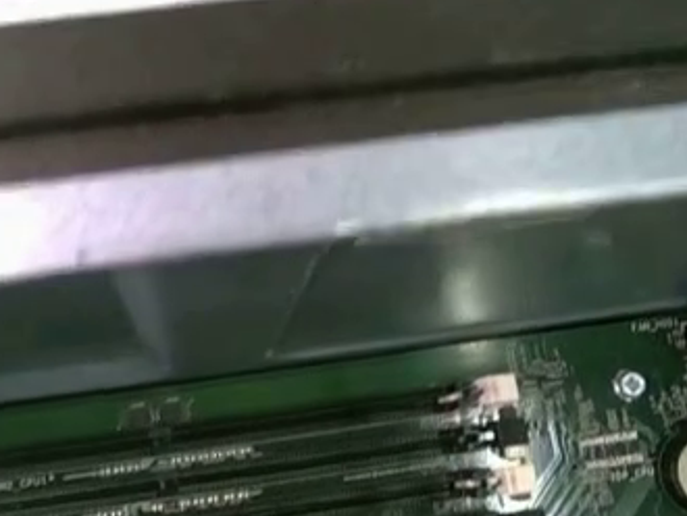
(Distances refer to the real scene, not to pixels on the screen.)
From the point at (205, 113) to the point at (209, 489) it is 0.150 metres.
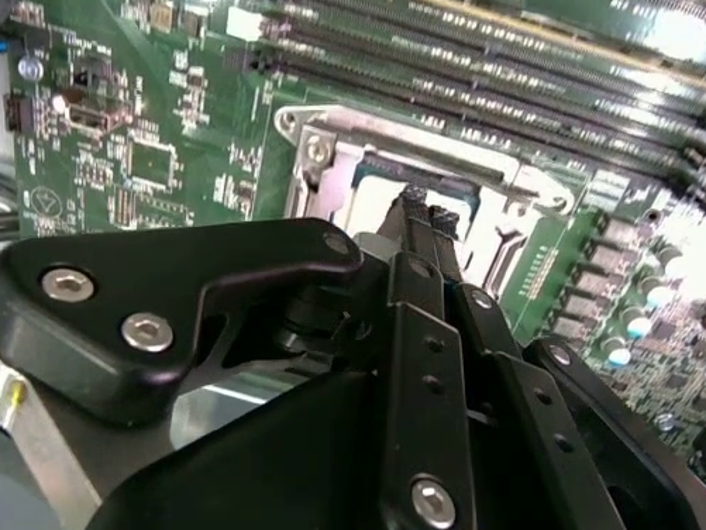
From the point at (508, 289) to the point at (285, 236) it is 0.122 metres.
